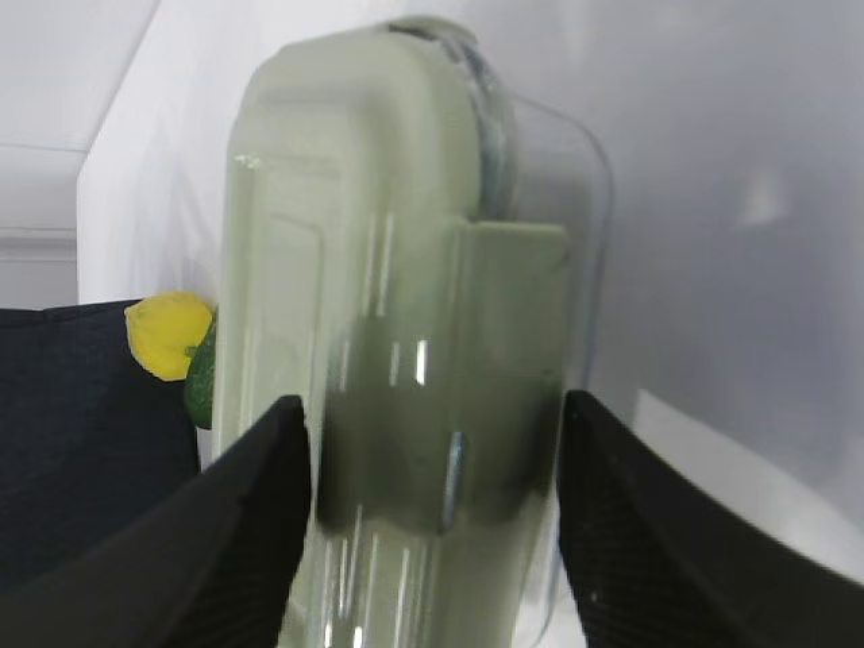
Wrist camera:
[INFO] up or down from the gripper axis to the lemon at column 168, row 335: down
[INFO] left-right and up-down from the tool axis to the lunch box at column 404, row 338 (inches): left 0.2; up 1.0
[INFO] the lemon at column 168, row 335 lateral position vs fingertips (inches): left 5.4
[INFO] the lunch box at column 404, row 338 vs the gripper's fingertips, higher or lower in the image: higher
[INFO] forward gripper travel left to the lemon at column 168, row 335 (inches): 8.9
